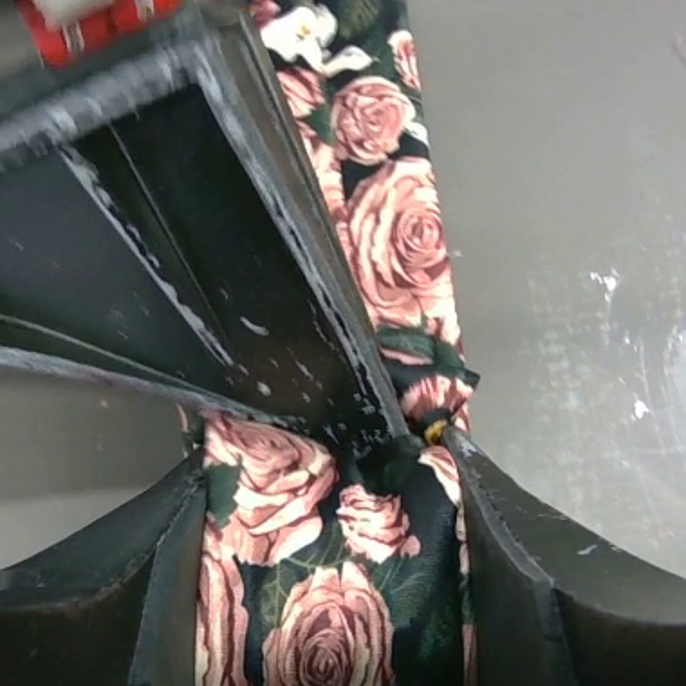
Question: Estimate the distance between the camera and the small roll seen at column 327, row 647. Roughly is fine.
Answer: 11 cm

